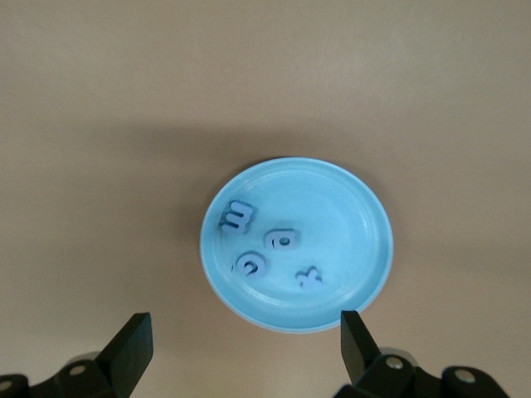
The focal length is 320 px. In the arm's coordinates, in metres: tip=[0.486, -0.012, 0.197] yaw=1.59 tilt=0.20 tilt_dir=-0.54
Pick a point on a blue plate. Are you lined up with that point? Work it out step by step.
Blue plate: at (297, 235)
Spot straight below the gripper: (273, 206)
Error right in the image: about 0.025 m
Error up in the image: about -0.032 m
Image right, in the arm's axes = (cos(yaw), sin(yaw)) = (cos(1.59), sin(1.59)) = (-0.019, 1.000)
Image up, in the arm's axes = (-sin(yaw), cos(yaw)) = (-1.000, -0.019)
Move = error right * image right + error up * image up = 0.025 * (-0.019, 1.000) + (-0.032) * (-1.000, -0.019) = (0.032, 0.026) m
Target = tip + move = (0.486, -0.012) + (0.032, 0.026) = (0.518, 0.014) m
Distance to move = sqrt(0.032^2 + 0.026^2) = 0.041 m
Lined up (within 0.02 m)? 0.041 >= 0.02, so no
